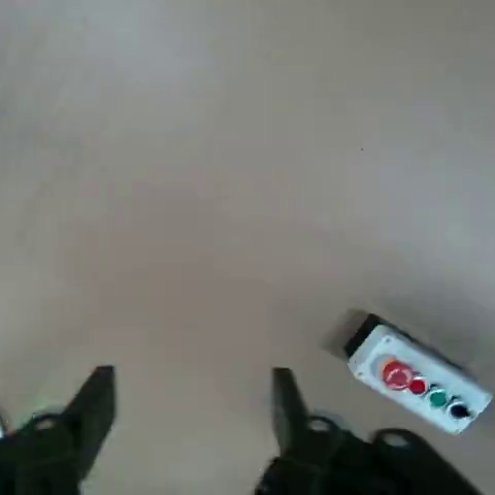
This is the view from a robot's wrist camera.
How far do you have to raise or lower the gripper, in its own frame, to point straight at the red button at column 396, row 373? Down 13.9 cm.
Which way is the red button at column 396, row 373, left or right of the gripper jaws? Right.
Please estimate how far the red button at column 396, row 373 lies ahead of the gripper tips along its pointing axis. About 32.3 cm.
